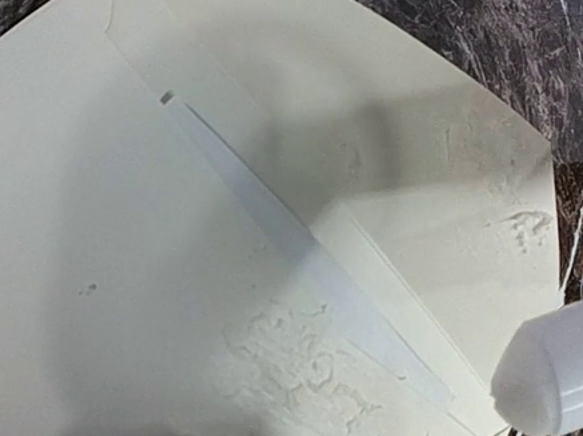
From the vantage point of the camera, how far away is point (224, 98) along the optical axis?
0.358ft

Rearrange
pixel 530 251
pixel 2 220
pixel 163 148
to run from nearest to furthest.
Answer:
pixel 2 220 → pixel 163 148 → pixel 530 251

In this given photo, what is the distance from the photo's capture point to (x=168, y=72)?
10.2cm

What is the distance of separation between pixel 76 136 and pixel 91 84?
13 millimetres

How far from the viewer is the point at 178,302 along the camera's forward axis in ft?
0.321

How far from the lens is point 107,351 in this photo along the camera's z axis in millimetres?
88

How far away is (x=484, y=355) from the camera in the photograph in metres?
0.150

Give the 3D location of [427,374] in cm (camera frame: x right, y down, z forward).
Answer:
(4.5, 5.0, 13.9)

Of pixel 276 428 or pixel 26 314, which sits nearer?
pixel 26 314

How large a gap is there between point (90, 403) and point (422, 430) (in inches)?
4.14

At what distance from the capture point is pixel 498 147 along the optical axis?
110mm

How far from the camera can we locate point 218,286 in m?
0.103

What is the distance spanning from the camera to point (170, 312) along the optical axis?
0.096 m

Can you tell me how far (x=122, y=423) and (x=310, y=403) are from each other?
0.162ft

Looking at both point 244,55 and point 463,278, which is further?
point 463,278

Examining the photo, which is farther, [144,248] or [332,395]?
[332,395]

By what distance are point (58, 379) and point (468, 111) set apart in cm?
11.3

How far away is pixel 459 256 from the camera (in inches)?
5.14

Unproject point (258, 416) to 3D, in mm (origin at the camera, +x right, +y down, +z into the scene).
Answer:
(-8, 49, 105)

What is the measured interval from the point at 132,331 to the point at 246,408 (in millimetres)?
34

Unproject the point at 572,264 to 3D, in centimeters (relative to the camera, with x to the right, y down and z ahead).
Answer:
(15.0, 2.3, 21.1)

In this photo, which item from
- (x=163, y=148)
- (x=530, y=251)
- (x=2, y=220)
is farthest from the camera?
(x=530, y=251)

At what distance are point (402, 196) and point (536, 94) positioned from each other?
137mm
